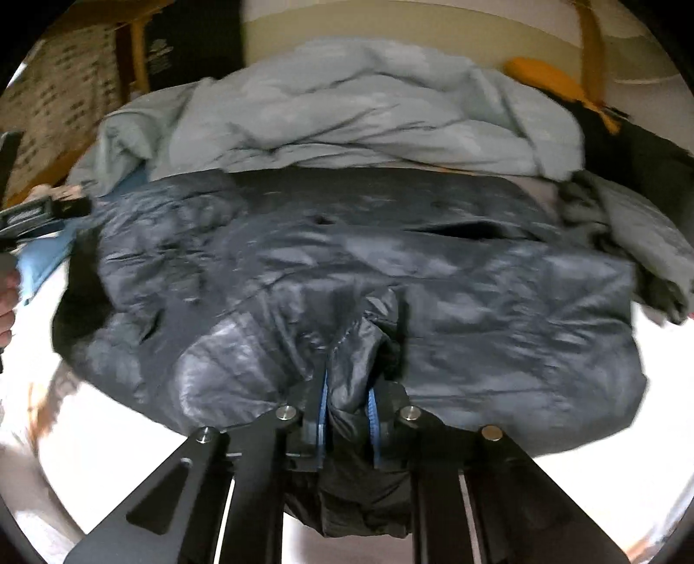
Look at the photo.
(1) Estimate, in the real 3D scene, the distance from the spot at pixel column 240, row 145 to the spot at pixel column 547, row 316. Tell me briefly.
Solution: Looks like 62.5 centimetres.
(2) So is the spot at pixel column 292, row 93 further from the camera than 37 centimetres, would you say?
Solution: Yep
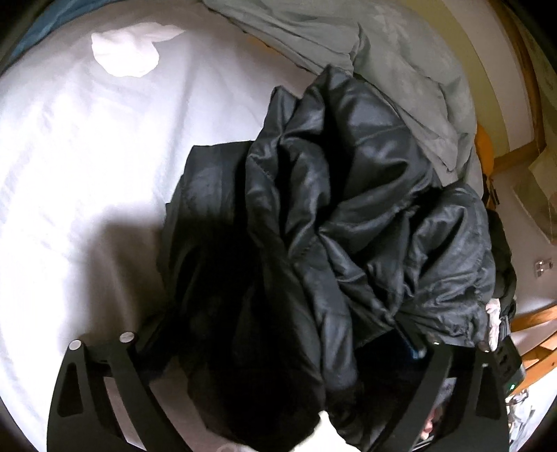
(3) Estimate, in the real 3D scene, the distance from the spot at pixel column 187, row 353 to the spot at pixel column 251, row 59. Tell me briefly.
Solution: Looks like 29.3 centimetres.
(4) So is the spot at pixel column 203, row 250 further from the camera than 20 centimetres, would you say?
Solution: Nope
